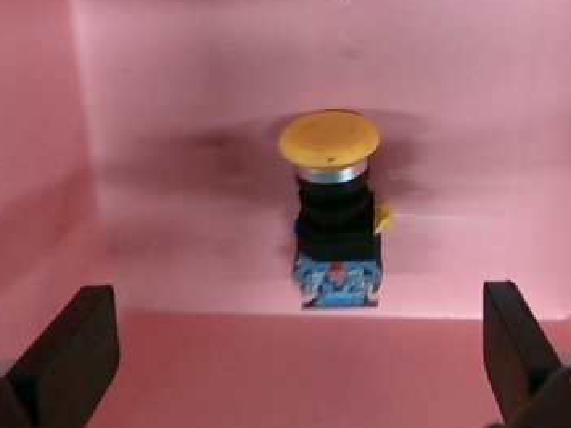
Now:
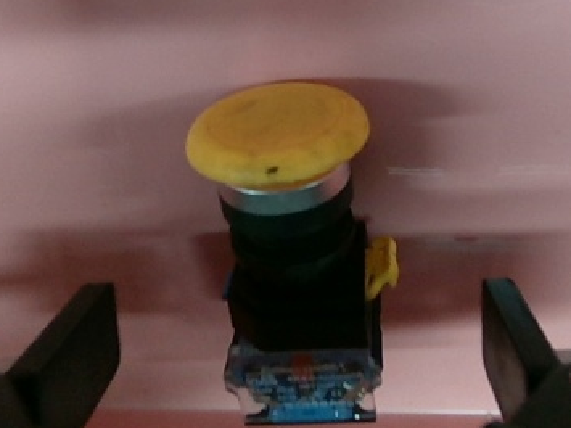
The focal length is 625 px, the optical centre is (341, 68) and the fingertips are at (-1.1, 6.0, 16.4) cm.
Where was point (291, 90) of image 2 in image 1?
[337, 116]
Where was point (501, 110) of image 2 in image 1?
[454, 128]
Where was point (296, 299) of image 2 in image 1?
[338, 231]
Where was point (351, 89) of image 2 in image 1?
[369, 116]
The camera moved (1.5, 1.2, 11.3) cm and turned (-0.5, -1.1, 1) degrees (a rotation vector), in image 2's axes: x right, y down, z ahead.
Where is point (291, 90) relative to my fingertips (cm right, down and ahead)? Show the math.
Match in image 1: (337, 116)
Lens distortion: small
With the camera's turn undone = (337, 116) rotated by (0.5, 1.1, -1) degrees = (350, 110)
Parallax in x = 350 - 291 = 59 px
Pixels from centre = 350 - 341 = 9 px
Depth = (focal length * move right - pixels from centre * move ahead) / parallax = (625 * 1.5 - 9 * 11.3) / 59 = (937.5 - 101.7) / 59 = 835.8 / 59 = 14.2 cm
Right of the camera = (x - centre x) * depth / focal length = (291 - 341) * 14.2 / 625 = -1.1 cm
Down from the camera = (y - centre y) * depth / focal length = (90 - 68) * 14.2 / 625 = 0.5 cm
From the fingertips = (right, down, depth) - fingertips = (-1.1, 0.5, 14.2) - (-1.1, 6.0, 16.4) = (0.0, -5.5, -2.2) cm
Would closing now pinch that exact spot? no
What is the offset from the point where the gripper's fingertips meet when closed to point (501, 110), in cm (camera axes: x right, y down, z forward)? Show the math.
Match in image 1: (454, 128)
Lens distortion: small
With the camera's turn undone = (454, 128) rotated by (0.5, 1.1, -1) degrees = (467, 121)
Parallax in x = 467 - 501 = -34 px
Pixels from centre = 467 - 341 = 126 px
Depth = (focal length * move right - pixels from centre * move ahead) / parallax = (625 * 1.5 - 126 * 11.3) / (-34) = (937.5 - 1423.8) / (-34) = -486.3 / (-34) = 14.3 cm
Right of the camera = (x - centre x) * depth / focal length = (501 - 341) * 14.3 / 625 = 3.7 cm
Down from the camera = (y - centre y) * depth / focal length = (110 - 68) * 14.3 / 625 = 1.0 cm
From the fingertips = (right, down, depth) - fingertips = (3.7, 1.0, 14.3) - (-1.1, 6.0, 16.4) = (4.8, -5.0, -2.1) cm
Would closing now pinch that exact spot? no
